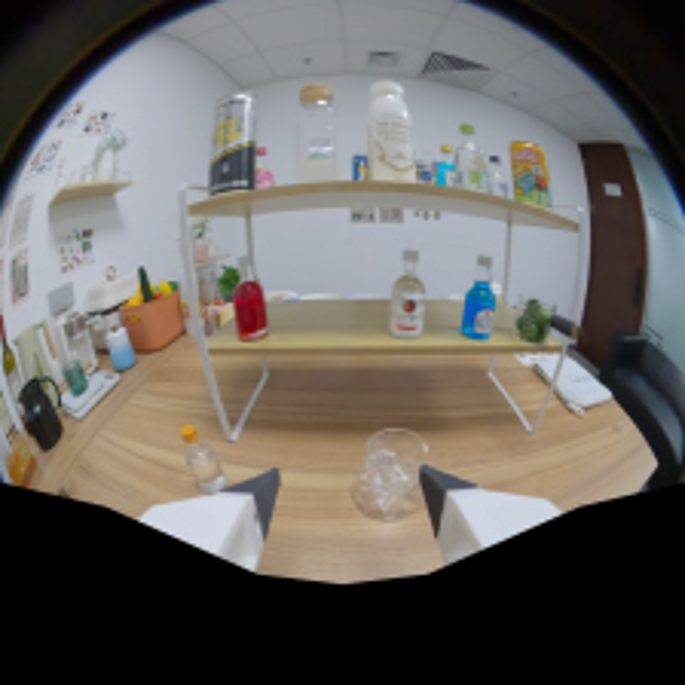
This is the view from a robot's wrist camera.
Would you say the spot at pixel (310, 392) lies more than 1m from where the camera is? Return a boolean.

false

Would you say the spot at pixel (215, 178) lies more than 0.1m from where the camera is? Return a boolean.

true

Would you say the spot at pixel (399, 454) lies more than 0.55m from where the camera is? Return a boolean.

false

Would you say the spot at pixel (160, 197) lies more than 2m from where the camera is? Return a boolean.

false

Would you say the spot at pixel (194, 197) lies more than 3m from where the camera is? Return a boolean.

false

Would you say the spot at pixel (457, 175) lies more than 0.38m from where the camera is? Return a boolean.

false

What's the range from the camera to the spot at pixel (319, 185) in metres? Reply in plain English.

In camera coordinates, the spot at pixel (319, 185) has a depth of 0.217m.

